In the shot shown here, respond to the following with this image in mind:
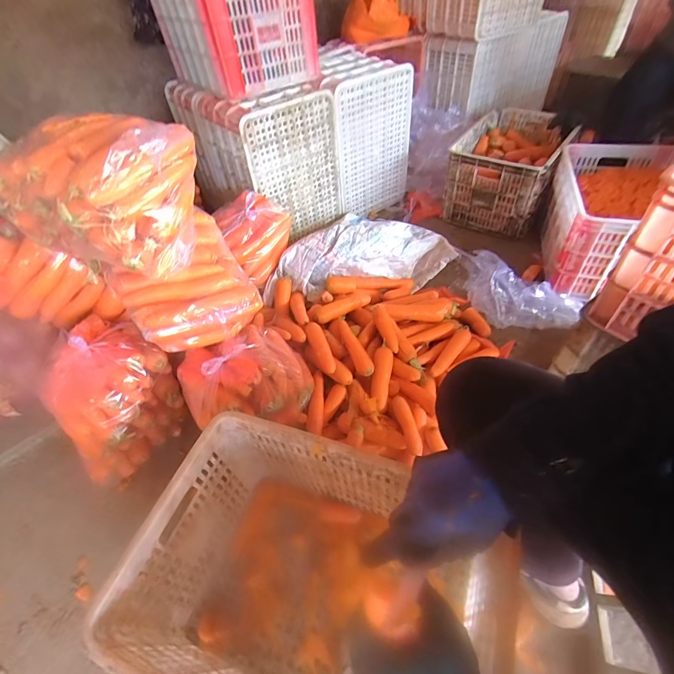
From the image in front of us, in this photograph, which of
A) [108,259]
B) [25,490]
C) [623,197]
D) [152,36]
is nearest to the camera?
[108,259]

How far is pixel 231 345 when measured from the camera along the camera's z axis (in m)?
0.809

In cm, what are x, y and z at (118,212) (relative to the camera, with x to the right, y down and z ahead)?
(-37.8, -21.5, 62.1)

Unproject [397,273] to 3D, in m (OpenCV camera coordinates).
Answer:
(0.215, -0.225, 1.275)

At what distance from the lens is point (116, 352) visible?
0.780 meters

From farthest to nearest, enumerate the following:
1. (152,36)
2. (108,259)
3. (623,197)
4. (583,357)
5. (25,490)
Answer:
(152,36) > (623,197) > (25,490) > (583,357) > (108,259)

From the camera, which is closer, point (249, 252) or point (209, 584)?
point (209, 584)

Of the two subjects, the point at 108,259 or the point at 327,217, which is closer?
the point at 108,259

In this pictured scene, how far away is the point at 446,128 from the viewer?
69.90 inches

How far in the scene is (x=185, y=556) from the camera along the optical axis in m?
0.644

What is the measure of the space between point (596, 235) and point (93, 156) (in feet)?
4.157

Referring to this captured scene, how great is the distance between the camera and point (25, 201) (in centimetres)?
65.9

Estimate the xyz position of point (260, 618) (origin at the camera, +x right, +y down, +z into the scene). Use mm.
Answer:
(-144, 533, 682)

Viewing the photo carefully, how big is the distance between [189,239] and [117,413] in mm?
407

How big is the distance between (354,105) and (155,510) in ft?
4.860

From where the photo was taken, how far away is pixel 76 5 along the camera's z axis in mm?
1429

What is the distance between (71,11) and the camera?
1.425 m

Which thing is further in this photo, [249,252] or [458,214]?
[458,214]

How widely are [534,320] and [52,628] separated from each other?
1396mm

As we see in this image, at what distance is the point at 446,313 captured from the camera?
1.110 m

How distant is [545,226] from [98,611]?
1.674 metres

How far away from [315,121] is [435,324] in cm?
82.4

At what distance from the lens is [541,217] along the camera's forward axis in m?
1.409
